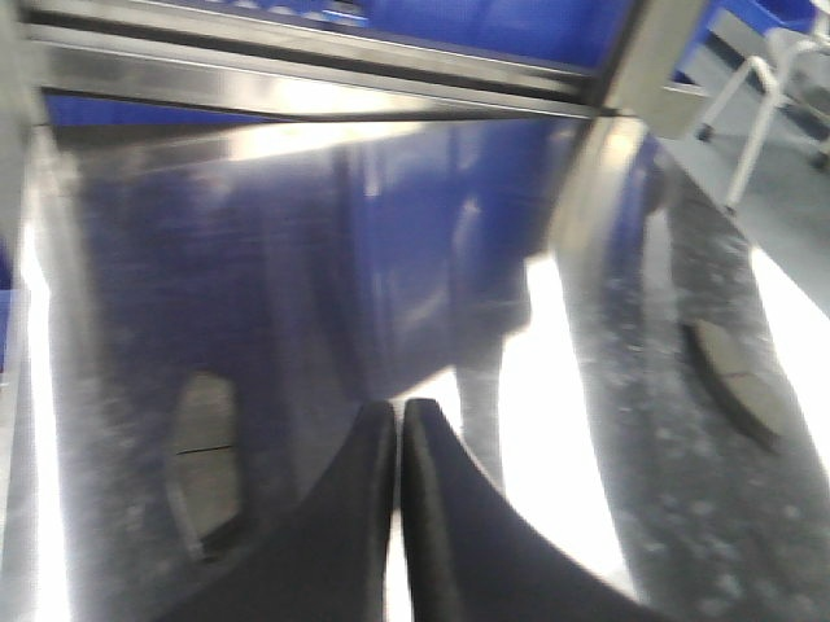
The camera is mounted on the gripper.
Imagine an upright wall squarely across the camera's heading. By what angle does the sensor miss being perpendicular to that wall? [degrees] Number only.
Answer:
44
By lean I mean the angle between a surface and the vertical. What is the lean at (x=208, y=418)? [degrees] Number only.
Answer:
86
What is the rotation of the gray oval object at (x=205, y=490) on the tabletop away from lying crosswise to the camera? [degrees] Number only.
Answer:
76
